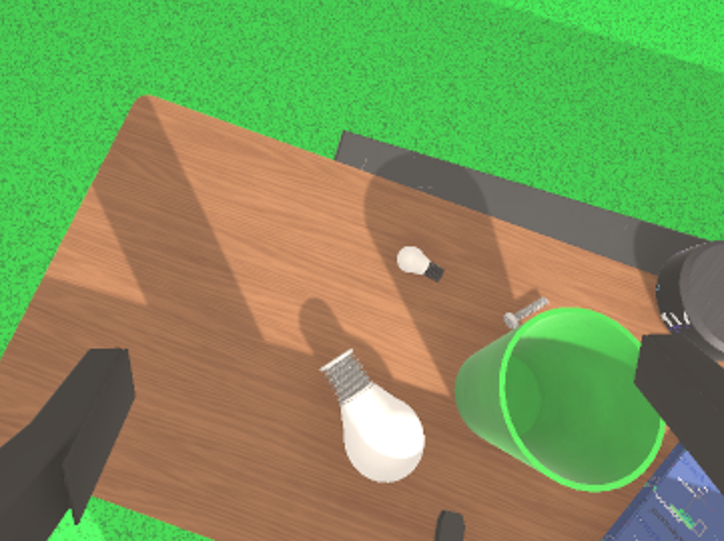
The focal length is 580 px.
end effector lateral offset to the bolt: 14 cm to the right
gripper lateral delta to the cup: 15 cm to the right
end effector to point x=442, y=197 axial: 34 cm
the bulb @ x=418, y=263 or the bulb @ x=376, y=423 nearest fingertips: the bulb @ x=376, y=423
camera-to-cup distance: 38 cm
wrist-cam fingertip alignment to point x=472, y=399: 8 cm to the right; 17 cm down
